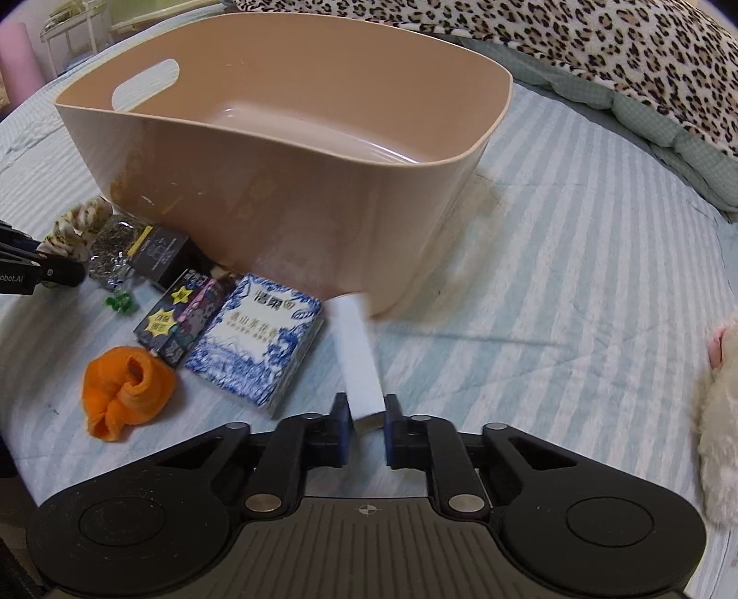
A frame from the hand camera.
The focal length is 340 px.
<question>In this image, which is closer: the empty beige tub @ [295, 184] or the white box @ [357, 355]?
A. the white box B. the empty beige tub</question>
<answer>B</answer>
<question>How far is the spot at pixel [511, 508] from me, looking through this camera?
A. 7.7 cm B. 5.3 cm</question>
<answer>B</answer>
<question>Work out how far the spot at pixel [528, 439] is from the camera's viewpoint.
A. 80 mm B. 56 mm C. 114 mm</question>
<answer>A</answer>
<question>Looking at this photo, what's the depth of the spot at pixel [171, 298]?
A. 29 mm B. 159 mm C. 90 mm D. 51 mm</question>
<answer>B</answer>
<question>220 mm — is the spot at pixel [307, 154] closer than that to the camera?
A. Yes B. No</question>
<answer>A</answer>
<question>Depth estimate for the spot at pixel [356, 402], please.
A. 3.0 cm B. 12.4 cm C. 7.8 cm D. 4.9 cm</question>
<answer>B</answer>
